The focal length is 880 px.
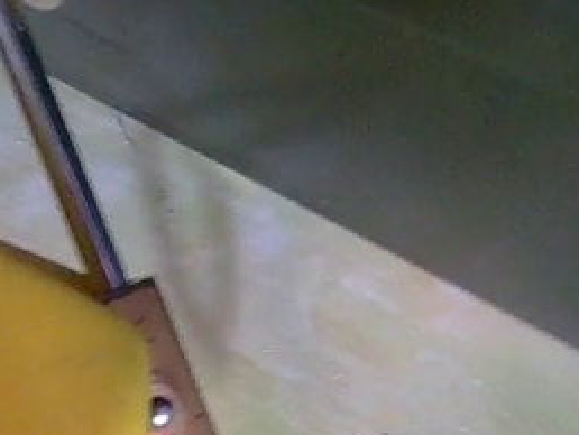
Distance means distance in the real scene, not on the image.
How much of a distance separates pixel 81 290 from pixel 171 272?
4.3 centimetres

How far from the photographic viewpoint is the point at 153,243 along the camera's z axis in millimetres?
142

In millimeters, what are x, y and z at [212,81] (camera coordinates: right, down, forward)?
(-10, -17, 114)

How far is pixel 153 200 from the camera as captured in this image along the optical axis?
14.5 centimetres

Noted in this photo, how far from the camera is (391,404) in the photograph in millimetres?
123

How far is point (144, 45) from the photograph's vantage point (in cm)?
11.6

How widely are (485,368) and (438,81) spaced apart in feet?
0.182

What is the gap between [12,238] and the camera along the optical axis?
0.149 m

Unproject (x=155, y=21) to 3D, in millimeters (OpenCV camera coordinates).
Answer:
(-16, -23, 106)

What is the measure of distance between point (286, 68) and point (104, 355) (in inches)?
1.43

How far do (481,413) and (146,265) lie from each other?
2.23 inches

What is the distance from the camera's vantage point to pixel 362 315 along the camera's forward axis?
0.423 feet

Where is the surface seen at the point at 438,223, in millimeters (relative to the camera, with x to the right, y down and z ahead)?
(18, 1, 110)

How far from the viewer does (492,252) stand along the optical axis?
0.108 metres

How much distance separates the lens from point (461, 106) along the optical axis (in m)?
0.081

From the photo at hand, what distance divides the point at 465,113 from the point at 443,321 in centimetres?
5.1

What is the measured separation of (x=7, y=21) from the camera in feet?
0.317
